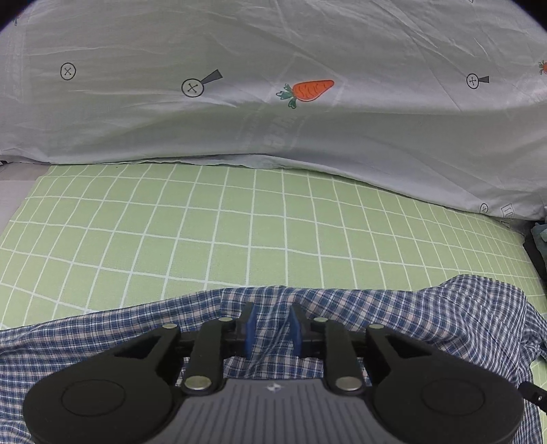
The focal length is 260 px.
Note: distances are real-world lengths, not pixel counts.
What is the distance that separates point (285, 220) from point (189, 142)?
174 millimetres

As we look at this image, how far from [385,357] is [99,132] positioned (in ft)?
1.340

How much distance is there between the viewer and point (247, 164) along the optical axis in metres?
0.346

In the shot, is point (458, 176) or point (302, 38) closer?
point (302, 38)

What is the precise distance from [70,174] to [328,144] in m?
0.394

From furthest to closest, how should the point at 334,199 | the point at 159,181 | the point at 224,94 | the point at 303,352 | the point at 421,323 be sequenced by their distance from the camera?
the point at 334,199 → the point at 159,181 → the point at 224,94 → the point at 421,323 → the point at 303,352

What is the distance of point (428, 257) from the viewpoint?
31.0 cm

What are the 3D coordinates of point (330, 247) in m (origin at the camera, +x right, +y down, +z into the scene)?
(0.067, -0.003, 0.286)

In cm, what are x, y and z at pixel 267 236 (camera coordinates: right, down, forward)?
(-0.5, -1.5, 27.8)

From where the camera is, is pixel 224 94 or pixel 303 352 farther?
pixel 224 94

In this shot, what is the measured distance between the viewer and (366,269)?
27.5 centimetres

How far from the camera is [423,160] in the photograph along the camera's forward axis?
0.364 meters

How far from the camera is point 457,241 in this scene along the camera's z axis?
0.348 metres

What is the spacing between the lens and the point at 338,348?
0.261ft

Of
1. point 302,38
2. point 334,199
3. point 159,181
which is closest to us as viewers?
point 302,38

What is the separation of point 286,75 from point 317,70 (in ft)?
0.126

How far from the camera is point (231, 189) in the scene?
315 millimetres

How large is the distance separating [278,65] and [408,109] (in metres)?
0.191

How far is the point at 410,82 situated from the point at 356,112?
3.83 inches

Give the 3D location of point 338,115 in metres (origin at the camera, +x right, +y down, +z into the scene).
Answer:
(0.089, -0.180, 0.299)

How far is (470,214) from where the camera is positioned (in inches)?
16.17

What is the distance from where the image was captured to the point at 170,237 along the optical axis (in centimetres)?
25.5

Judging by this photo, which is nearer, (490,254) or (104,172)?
(104,172)
